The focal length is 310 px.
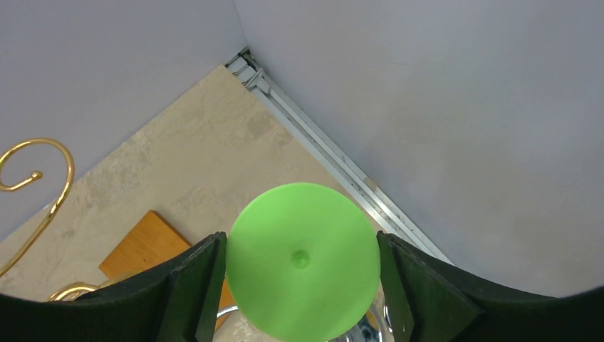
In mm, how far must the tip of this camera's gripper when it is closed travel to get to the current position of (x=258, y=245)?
23

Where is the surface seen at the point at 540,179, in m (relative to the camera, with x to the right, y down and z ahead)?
(0.185, 0.004, 0.244)

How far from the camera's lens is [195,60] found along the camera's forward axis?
0.55 m

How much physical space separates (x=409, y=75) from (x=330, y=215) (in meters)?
0.19

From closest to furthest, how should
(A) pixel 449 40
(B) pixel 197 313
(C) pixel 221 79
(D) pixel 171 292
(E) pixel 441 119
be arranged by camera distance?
(D) pixel 171 292
(B) pixel 197 313
(A) pixel 449 40
(E) pixel 441 119
(C) pixel 221 79

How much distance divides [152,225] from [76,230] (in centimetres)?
14.8

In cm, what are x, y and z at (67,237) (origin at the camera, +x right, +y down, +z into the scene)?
(-41.6, 10.8, 52.8)

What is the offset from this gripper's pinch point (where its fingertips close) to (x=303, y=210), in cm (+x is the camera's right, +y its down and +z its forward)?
(0.0, -0.9, 0.2)

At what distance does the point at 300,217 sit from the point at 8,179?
21.38 inches

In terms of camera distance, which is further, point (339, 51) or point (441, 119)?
point (339, 51)

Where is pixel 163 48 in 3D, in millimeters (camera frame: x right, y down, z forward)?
(-226, -199, 481)

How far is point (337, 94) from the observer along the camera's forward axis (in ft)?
1.41

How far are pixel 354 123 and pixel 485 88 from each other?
239 millimetres

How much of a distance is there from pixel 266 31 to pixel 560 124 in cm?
41.2

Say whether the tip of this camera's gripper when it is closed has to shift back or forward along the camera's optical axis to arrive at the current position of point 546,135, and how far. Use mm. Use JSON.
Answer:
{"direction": "forward", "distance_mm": 63}

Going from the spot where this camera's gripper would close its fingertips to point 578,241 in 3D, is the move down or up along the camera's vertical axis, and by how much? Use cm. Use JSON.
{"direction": "down", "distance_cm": 3.0}

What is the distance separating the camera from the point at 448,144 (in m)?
0.31

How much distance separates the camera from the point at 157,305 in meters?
0.08

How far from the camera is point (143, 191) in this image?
54.2 cm

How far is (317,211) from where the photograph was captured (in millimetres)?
150

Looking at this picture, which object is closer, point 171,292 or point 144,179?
point 171,292

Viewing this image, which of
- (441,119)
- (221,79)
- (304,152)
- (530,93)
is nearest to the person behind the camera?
(530,93)

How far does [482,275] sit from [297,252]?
42.8 centimetres

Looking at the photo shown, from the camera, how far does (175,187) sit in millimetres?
541

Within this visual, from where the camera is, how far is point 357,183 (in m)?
0.55

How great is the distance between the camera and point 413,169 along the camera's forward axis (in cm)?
40.5

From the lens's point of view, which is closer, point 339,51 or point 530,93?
point 530,93
